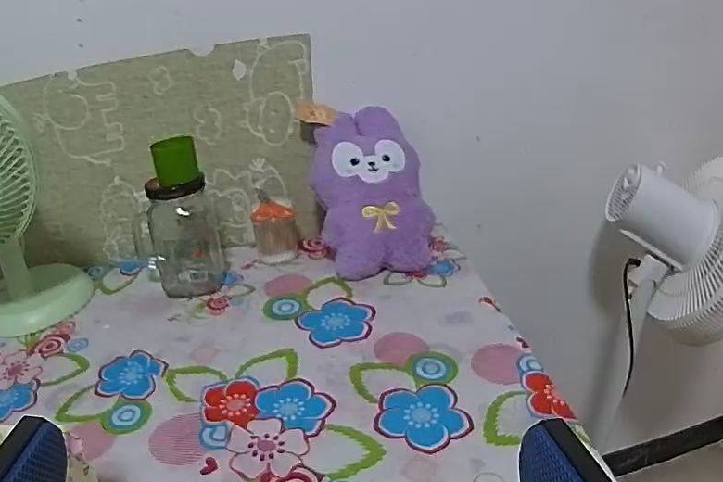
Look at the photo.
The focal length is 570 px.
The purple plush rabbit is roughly 12 centimetres across.
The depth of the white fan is 61 centimetres.
